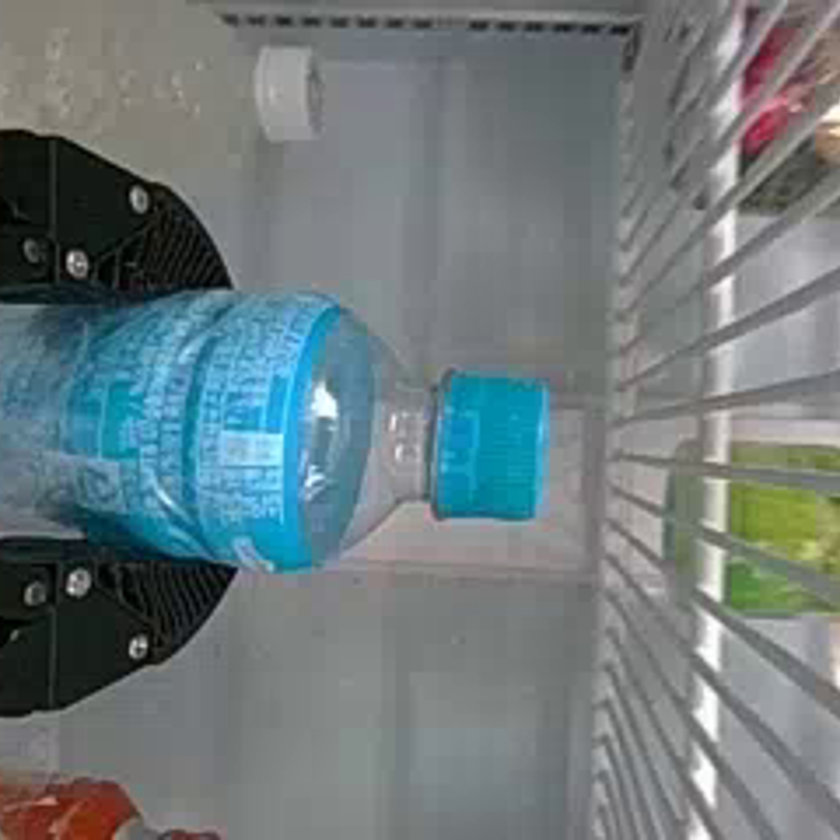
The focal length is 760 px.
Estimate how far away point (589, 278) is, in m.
0.404
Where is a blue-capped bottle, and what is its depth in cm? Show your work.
Pixel: (201, 425)
Edges: (191, 559), (201, 293)
Size in the image = sqrt((201 - 191)**2 + (559 - 293)**2) = 266 px
Physical size ~ 5.3 cm
Depth = focal length * physical size / size in the image = 760 * 5.3 / 266 = 15.1 cm
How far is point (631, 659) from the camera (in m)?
0.312
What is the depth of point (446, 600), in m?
0.402
